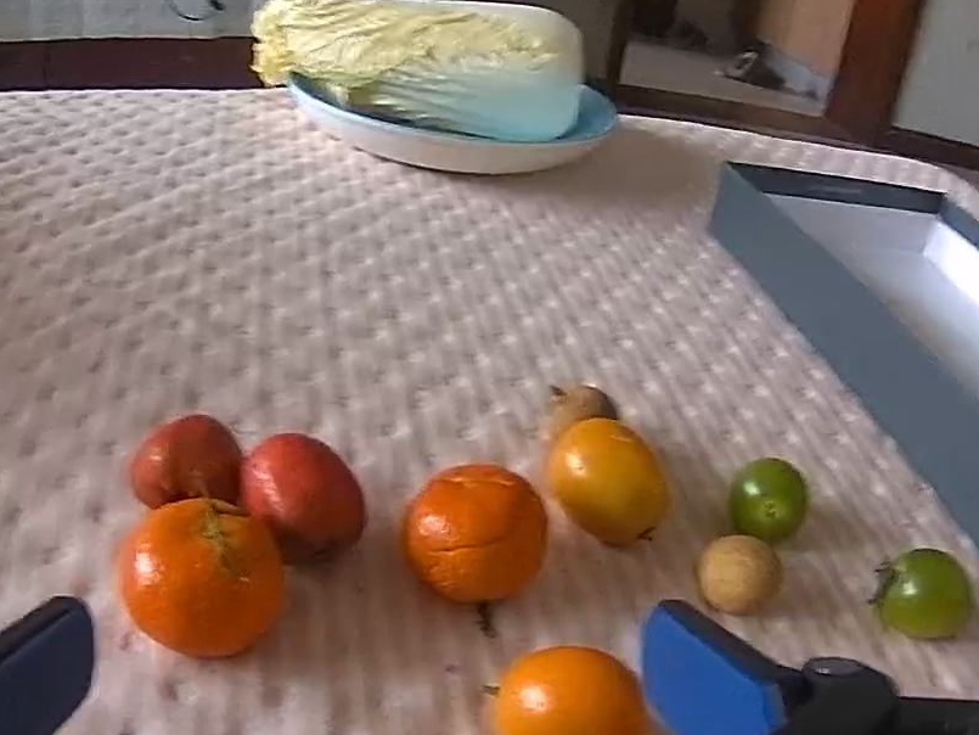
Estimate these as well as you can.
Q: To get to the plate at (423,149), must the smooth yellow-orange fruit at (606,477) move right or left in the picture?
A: left
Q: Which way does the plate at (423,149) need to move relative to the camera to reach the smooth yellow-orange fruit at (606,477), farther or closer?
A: closer
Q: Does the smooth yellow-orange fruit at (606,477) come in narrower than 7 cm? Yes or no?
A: yes
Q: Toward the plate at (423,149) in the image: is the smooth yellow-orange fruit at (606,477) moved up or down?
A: up
